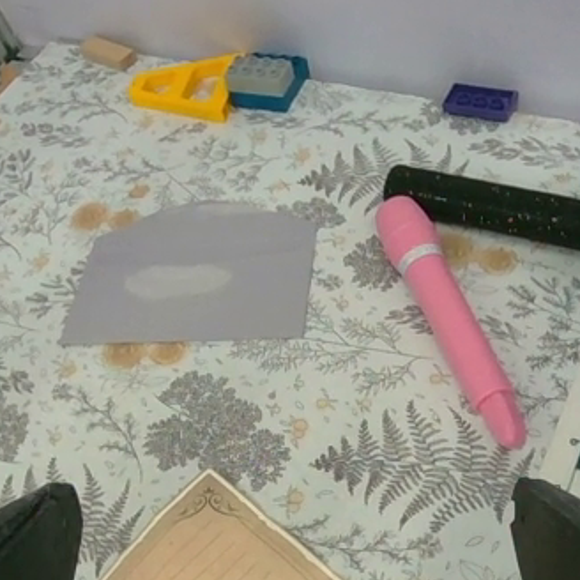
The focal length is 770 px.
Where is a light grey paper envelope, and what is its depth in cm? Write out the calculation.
Pixel: (200, 273)
Opposite edges: (83, 275), (310, 268)
Size in the image = √((310 − 83)² + (275 − 268)²) = 227 px
Physical size ≈ 21.7 cm
Depth = focal length × physical size ÷ size in the image = 770 × 21.7 ÷ 227 = 73.6 cm
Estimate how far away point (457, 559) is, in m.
0.507
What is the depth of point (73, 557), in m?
0.143
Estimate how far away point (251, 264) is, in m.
0.682
